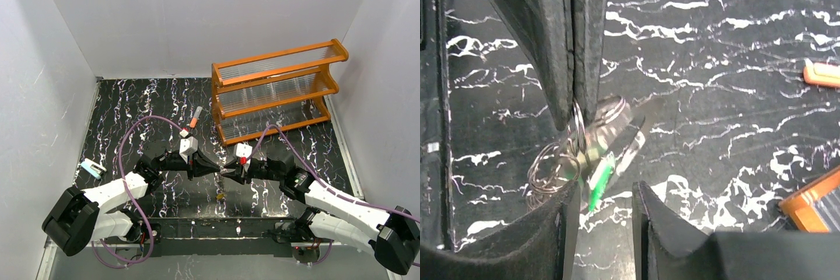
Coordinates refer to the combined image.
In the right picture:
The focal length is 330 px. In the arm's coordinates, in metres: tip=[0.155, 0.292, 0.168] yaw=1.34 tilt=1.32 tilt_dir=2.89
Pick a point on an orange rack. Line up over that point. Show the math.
Orange rack: pixel (801, 204)
Going straight down, the gripper lands at: (593, 242)
Offset right in the picture ≈ 0.180 m
Offset up in the picture ≈ 0.028 m
Picture right, in the arm's axes = (cos(yaw), sin(yaw)) = (cos(1.34), sin(1.34)) = (0.229, 0.973)
Picture up, in the arm's axes = (-sin(yaw), cos(yaw)) = (-0.973, 0.229)
Move = offset right × picture right + offset up × picture up = 0.180 × (0.229, 0.973) + 0.028 × (-0.973, 0.229) = (0.014, 0.182) m
Goal = tip + move = (0.155, 0.292) + (0.014, 0.182) = (0.169, 0.474) m
Length of the move = √(0.014² + 0.182²) = 0.183 m
Lined up to begin with (within 0.02 m)? 0.183 ≥ 0.02, so no
